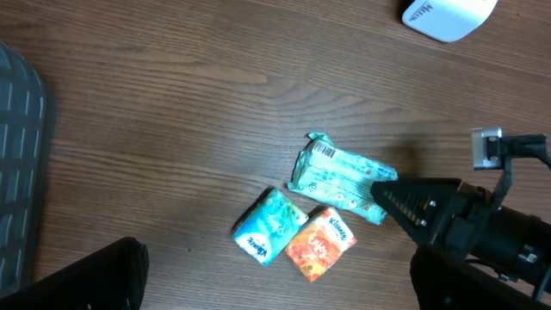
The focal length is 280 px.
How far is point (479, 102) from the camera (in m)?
0.395
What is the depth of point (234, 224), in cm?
33.0
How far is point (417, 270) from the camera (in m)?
0.093
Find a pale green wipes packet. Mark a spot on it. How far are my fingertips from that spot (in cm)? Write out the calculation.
Where the fingertips would meet: at (273, 254), depth ≈ 9.5 cm
Pale green wipes packet: at (336, 175), depth ≈ 32.9 cm
Forward = object depth - fingertip depth = 32.9 - 9.5 = 23.4 cm
Right of the fingertips ≈ 7.1 cm
Down from the fingertips ≈ -1.1 cm
Total distance = √(forward² + right² + down²) = √(23.4² + 7.1² + (-1.1)²) = 24.5 cm
